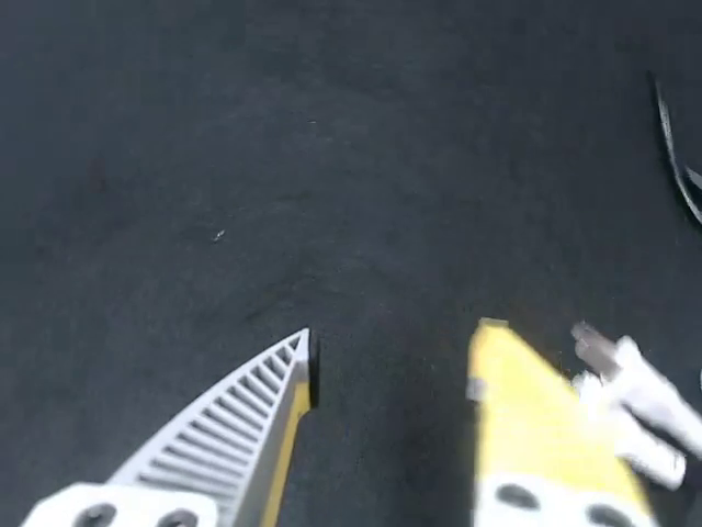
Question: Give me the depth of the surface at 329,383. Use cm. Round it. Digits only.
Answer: 17

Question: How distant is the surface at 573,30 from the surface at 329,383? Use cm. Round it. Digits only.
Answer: 19

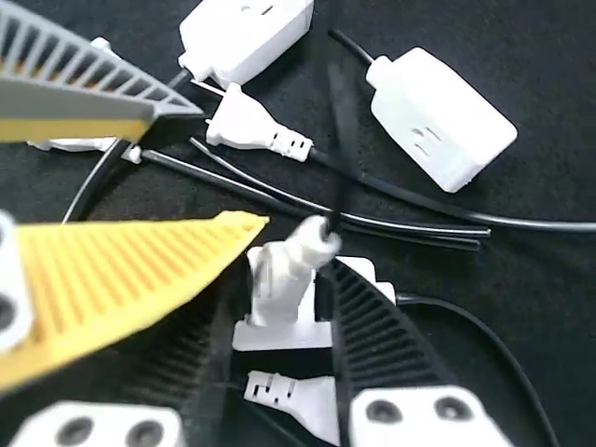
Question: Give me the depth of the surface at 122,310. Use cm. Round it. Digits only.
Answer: 7

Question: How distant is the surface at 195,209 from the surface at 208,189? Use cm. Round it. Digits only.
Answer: 1

